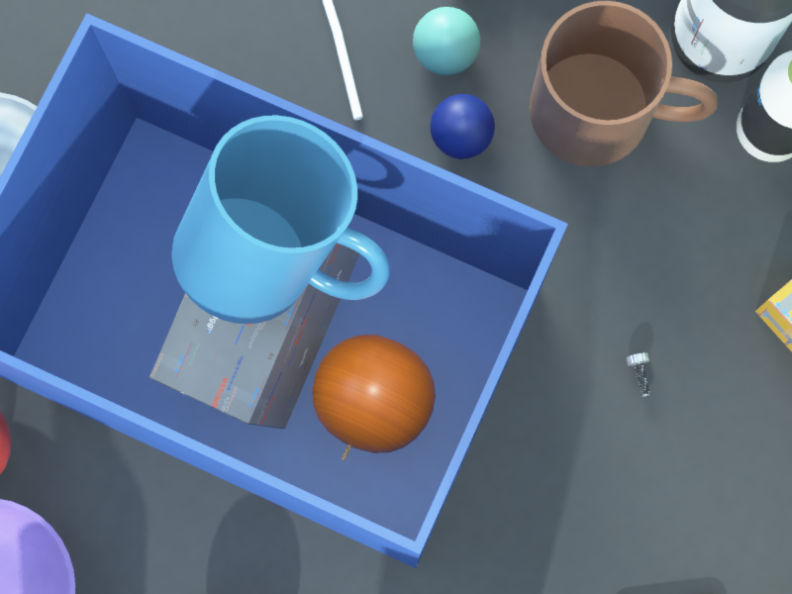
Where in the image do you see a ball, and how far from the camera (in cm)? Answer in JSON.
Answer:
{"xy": [462, 126], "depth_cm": 103.6}

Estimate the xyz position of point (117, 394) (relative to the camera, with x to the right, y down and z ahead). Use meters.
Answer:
(-0.181, 0.063, 1.038)

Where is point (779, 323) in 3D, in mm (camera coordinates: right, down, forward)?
(247, 17, 1028)

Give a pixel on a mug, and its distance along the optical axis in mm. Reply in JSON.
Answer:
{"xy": [278, 207], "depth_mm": 954}

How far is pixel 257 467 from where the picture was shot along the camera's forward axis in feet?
3.37

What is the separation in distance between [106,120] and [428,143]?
0.21 meters

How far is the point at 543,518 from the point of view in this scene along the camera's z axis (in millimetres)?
1024

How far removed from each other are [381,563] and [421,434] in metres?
0.09

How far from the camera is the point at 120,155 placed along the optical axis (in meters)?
1.07

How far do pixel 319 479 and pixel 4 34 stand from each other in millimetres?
375

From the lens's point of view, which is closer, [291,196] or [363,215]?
[291,196]

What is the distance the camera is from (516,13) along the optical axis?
1097 millimetres

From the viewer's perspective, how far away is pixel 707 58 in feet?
3.46

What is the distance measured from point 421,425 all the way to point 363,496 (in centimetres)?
7.4

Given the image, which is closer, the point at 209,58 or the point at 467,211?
the point at 467,211

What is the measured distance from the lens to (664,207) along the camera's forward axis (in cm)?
106.8

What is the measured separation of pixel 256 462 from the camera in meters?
1.03

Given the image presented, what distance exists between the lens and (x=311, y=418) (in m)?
1.03

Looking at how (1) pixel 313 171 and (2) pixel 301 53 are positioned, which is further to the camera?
(2) pixel 301 53
